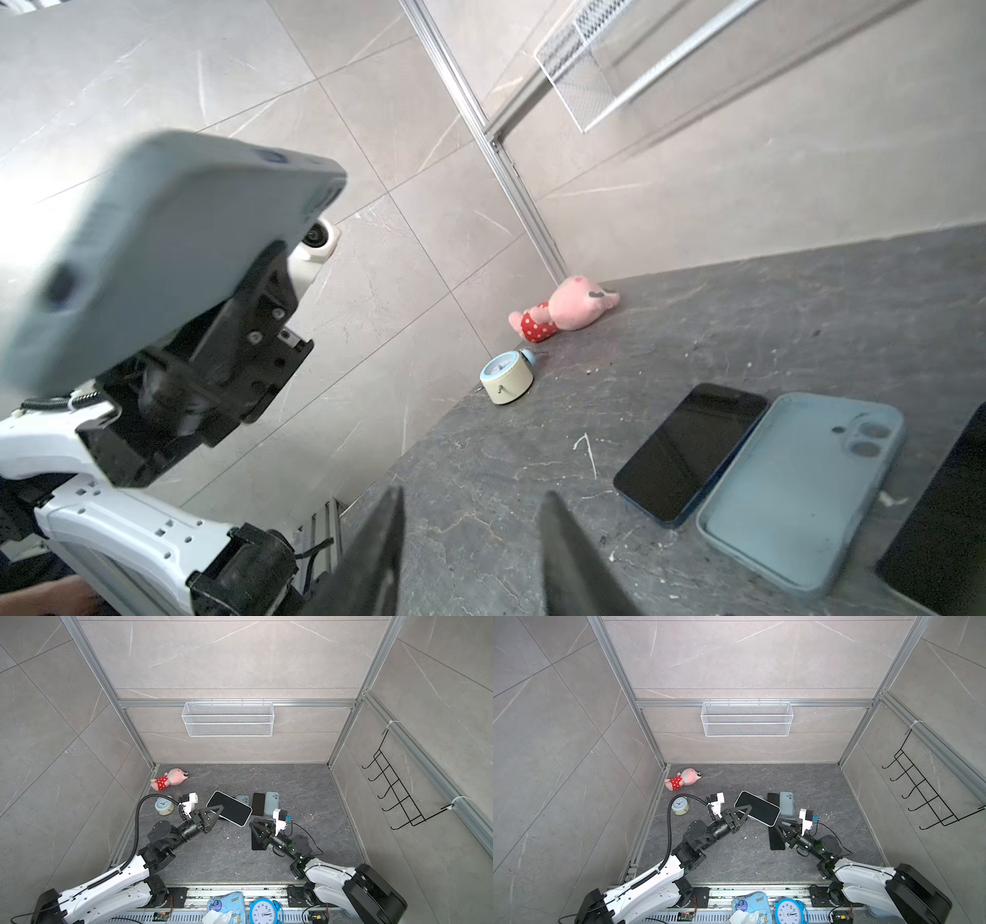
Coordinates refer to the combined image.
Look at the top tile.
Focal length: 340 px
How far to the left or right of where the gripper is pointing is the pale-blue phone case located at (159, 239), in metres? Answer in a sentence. To be in line with the pale-blue phone case located at (159, 239), the fingertips should slide 0.071 metres left.
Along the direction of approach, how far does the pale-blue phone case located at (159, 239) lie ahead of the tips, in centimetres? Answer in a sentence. The remaining forward travel before the fingers are even with the pale-blue phone case located at (159, 239) is 1.7 centimetres.
